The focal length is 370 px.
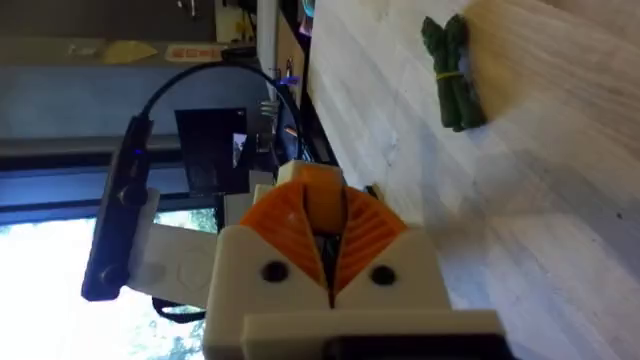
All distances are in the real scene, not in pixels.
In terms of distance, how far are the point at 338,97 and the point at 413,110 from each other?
10.72 inches

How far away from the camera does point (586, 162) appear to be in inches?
8.16

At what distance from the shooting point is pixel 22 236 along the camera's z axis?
307.2 cm

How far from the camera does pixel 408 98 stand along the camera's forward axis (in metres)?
0.404

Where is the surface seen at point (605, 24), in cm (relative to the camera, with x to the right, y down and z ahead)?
(14.9, -7.9, 19.3)

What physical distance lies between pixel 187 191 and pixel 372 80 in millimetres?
3279

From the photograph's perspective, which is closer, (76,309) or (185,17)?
(76,309)

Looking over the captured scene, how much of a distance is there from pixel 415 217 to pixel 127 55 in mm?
3409

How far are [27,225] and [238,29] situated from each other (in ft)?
10.183

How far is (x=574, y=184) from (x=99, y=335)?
373.8 centimetres

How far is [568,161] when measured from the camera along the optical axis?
218 mm

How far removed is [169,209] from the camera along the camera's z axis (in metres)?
3.457

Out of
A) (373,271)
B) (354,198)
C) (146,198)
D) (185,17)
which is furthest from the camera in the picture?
(185,17)

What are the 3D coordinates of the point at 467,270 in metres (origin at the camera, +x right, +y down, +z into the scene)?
(0.125, 0.084, 0.319)

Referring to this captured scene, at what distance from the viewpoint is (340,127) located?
652 mm

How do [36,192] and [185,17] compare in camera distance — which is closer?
[36,192]

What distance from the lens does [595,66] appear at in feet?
0.653

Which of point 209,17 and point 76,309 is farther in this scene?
point 209,17

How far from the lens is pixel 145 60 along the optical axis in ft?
10.182

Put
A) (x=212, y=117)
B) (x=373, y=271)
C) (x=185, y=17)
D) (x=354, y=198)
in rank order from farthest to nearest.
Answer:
(x=185, y=17)
(x=212, y=117)
(x=354, y=198)
(x=373, y=271)

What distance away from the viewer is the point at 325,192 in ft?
0.616

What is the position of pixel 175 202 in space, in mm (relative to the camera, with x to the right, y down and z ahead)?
(-1401, 264, 3444)

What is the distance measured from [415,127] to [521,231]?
0.551ft
